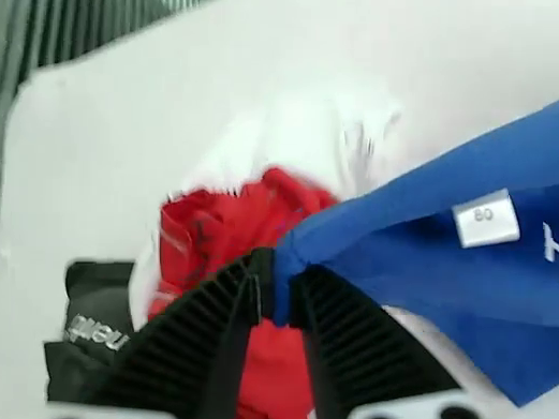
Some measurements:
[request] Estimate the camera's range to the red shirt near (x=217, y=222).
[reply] It's about 311mm away.
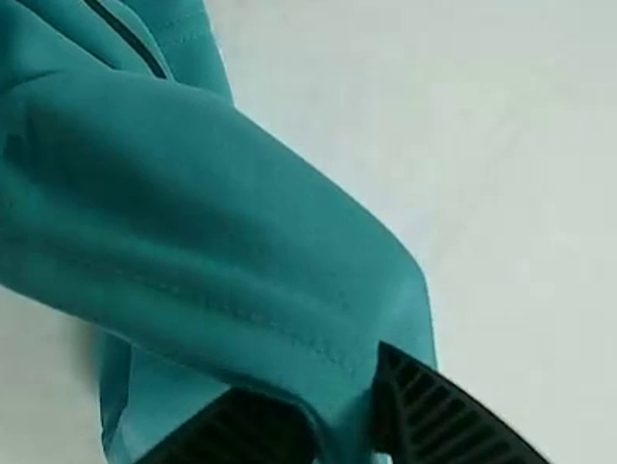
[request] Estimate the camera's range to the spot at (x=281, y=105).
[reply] It's about 259mm away.
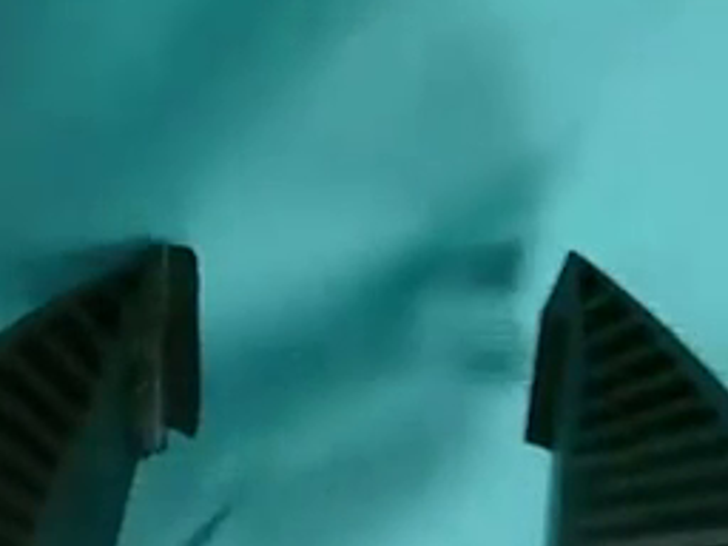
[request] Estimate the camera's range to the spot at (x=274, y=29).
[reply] It's about 143mm away.
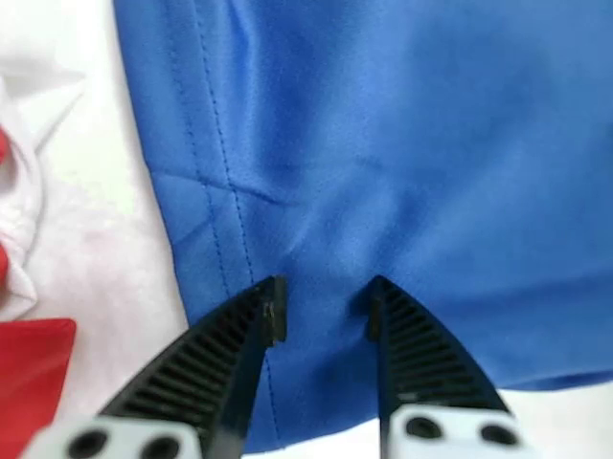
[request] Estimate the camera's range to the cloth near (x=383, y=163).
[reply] It's about 115mm away.
